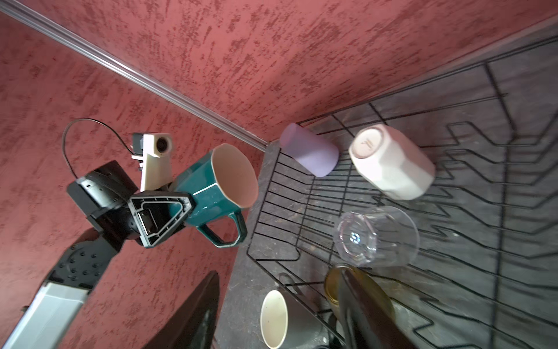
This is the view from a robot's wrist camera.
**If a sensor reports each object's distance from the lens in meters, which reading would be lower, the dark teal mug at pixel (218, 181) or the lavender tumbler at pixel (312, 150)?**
the dark teal mug

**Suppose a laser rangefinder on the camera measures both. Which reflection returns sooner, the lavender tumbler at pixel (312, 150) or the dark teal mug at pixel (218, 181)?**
the dark teal mug

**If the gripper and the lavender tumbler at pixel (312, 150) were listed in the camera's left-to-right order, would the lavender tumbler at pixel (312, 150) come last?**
yes

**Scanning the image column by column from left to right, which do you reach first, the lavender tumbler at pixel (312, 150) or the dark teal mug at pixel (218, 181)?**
the dark teal mug

